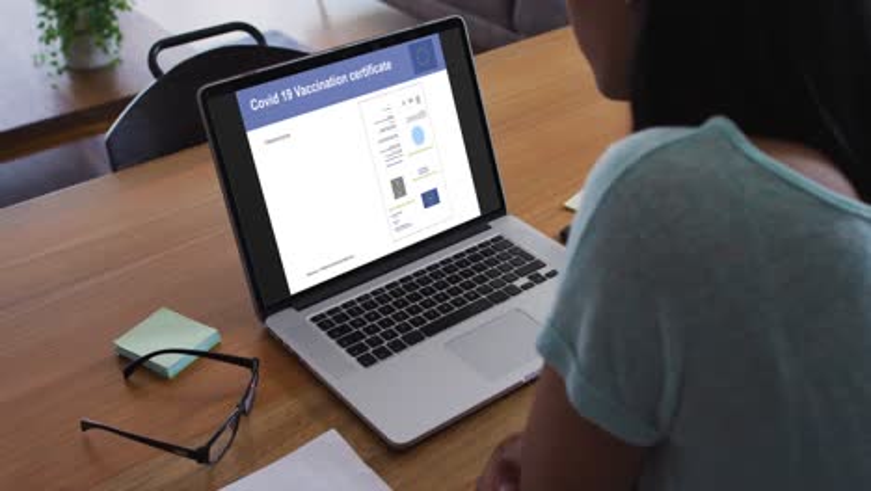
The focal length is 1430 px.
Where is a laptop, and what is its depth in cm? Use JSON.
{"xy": [382, 225], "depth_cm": 132.3}
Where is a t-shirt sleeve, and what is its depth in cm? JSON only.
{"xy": [613, 311], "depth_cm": 89.6}
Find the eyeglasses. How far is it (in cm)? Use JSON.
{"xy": [218, 436], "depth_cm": 117.1}
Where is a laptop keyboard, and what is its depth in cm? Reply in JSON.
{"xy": [430, 300], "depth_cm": 129.5}
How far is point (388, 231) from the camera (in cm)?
132.7
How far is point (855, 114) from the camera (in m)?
0.951
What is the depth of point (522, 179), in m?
1.514
